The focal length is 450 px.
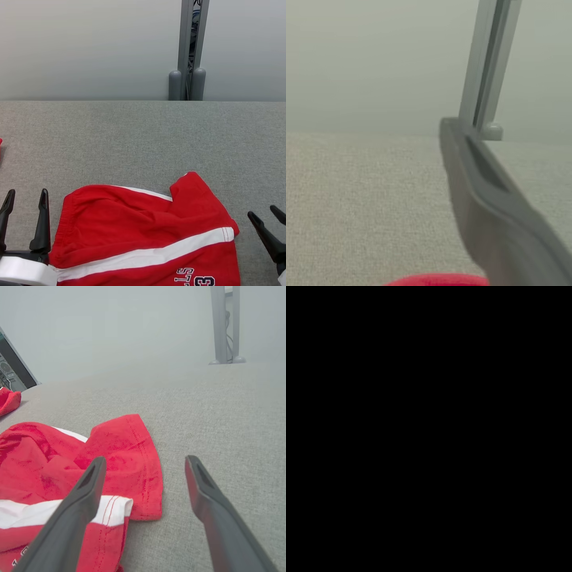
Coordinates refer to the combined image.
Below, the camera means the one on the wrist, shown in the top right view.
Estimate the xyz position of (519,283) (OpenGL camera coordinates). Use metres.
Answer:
(0.012, -0.019, -0.070)

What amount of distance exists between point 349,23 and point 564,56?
0.383 metres

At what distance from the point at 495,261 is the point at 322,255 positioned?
25.0 cm

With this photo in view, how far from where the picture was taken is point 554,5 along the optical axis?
78.6 cm

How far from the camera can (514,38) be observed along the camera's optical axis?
807 millimetres

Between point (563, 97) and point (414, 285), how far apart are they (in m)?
0.693

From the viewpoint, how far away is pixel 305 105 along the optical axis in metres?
0.779

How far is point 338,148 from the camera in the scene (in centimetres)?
45.5

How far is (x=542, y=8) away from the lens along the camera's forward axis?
78.6 centimetres

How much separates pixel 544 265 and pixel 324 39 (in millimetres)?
705

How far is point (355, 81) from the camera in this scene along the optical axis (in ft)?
2.547

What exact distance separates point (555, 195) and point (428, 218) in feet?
0.399

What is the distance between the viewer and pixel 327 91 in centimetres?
77.5

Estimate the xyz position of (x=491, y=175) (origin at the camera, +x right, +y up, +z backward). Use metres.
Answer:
(0.011, -0.006, -0.089)

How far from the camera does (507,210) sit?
79mm

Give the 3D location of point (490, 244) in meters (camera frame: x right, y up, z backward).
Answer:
(0.010, -0.016, -0.080)

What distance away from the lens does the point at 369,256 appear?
0.317 m
